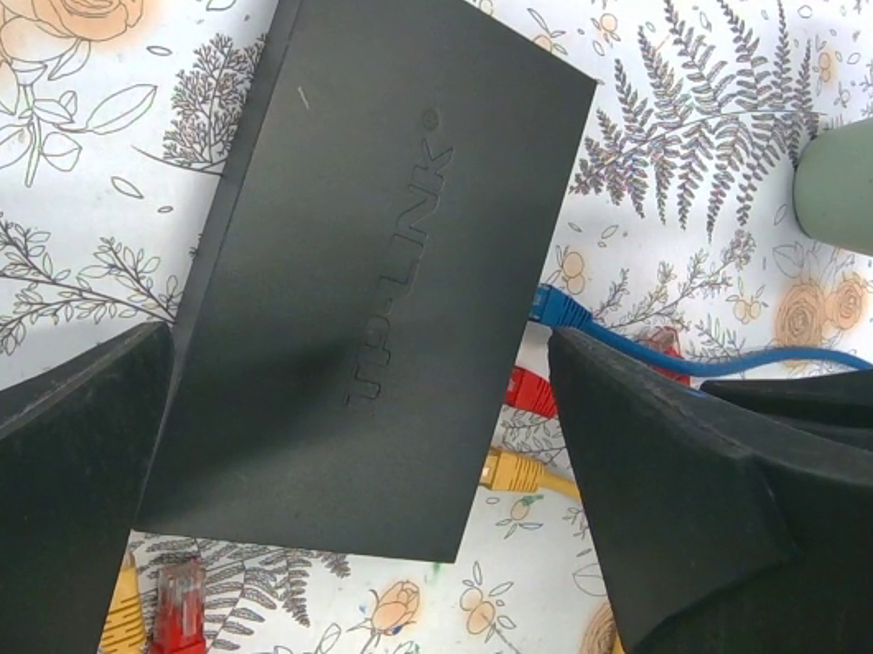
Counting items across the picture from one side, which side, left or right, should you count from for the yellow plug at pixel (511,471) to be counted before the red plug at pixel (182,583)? right
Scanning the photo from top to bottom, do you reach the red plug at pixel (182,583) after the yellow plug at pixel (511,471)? yes
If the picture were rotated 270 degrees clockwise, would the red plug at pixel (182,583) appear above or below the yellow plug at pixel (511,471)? below
